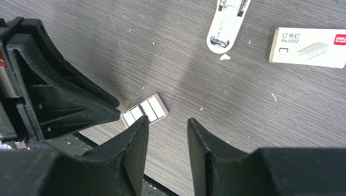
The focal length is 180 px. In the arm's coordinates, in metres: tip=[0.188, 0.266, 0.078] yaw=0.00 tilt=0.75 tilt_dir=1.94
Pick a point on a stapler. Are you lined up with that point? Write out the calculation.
Stapler: at (227, 24)
Spot straight below the gripper: (185, 105)
Error right in the picture ≈ 0.043 m
Error up in the picture ≈ 0.085 m
Picture right, in the arm's axes = (cos(yaw), sin(yaw)) = (cos(0.00), sin(0.00)) = (1.000, 0.000)
Picture up, in the arm's axes = (-sin(yaw), cos(yaw)) = (0.000, 1.000)
Move = error right × picture right + error up × picture up = 0.043 × (1.000, 0.000) + 0.085 × (0.000, 1.000) = (0.043, 0.085) m
New position = tip + move = (0.188, 0.266) + (0.043, 0.085) = (0.231, 0.351) m
Length of the move = √(0.043² + 0.085²) = 0.095 m
Lined up (within 0.02 m)? 0.095 ≥ 0.02, so no
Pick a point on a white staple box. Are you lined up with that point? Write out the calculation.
White staple box: at (308, 46)
Spot straight below the gripper: (185, 105)
Error right in the picture ≈ 0.110 m
Error up in the picture ≈ 0.062 m
Picture right, in the arm's axes = (cos(yaw), sin(yaw)) = (cos(0.00), sin(0.00)) = (1.000, 0.000)
Picture up, in the arm's axes = (-sin(yaw), cos(yaw)) = (0.000, 1.000)
Move = error right × picture right + error up × picture up = 0.110 × (1.000, 0.000) + 0.062 × (0.000, 1.000) = (0.110, 0.062) m
New position = tip + move = (0.188, 0.266) + (0.110, 0.062) = (0.298, 0.328) m
Length of the move = √(0.110² + 0.062²) = 0.126 m
Lined up (within 0.02 m)? 0.126 ≥ 0.02, so no
